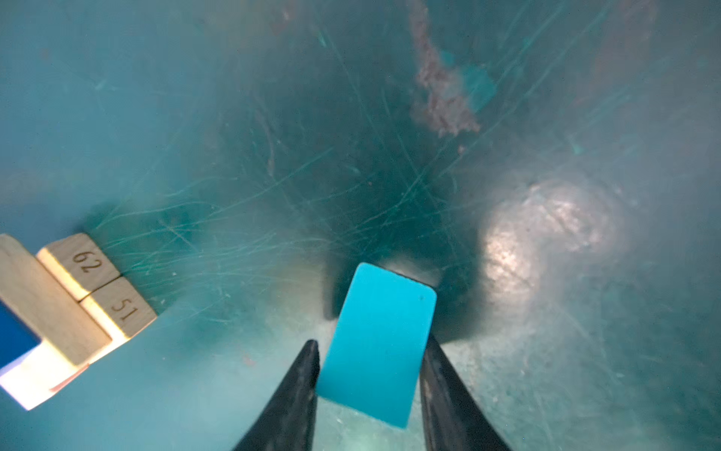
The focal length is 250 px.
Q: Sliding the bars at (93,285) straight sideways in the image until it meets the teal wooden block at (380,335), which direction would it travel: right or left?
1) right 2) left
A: 1
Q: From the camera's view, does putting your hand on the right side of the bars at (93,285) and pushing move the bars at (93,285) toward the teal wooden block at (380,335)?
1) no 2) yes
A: 1
